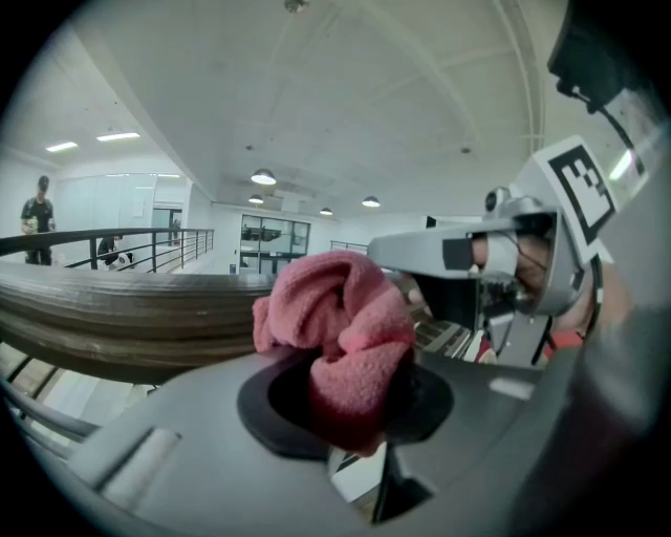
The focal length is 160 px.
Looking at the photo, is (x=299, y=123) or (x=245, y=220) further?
(x=245, y=220)

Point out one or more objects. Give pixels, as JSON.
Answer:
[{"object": "cloth", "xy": [341, 337]}]

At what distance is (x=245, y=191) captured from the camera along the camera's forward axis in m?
5.93

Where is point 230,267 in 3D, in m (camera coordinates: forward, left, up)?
(6.241, 4.736, -0.314)

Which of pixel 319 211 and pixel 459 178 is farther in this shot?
pixel 319 211

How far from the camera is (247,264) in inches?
271.91

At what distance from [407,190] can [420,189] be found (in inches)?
19.39

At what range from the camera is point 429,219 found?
453.8 centimetres

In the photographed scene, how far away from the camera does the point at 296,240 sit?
815.3 cm

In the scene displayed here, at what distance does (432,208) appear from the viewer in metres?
3.93

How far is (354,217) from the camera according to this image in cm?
714.9

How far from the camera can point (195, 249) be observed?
3563mm

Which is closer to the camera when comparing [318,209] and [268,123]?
[268,123]

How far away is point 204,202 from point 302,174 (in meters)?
3.59

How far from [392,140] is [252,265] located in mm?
7364

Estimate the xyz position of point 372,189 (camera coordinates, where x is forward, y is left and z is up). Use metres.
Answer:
(5.774, -1.428, 2.816)

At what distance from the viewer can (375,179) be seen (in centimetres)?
529.6

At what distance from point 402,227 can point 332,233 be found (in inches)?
171.02
